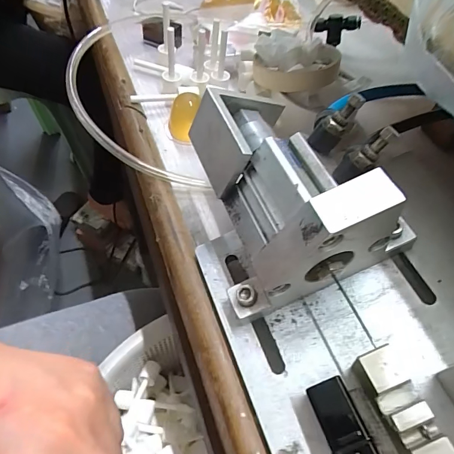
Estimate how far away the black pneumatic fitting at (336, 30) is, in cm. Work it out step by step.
Opposite edges: (314, 28), (359, 28)
True size ≈ 5.2 cm
Size in pixels = 359 − 314 = 45 px
Focal length ≈ 360 px
Distance = focal length × true size / size in pixels = 360 × 5.2 / 45 = 41.6 cm
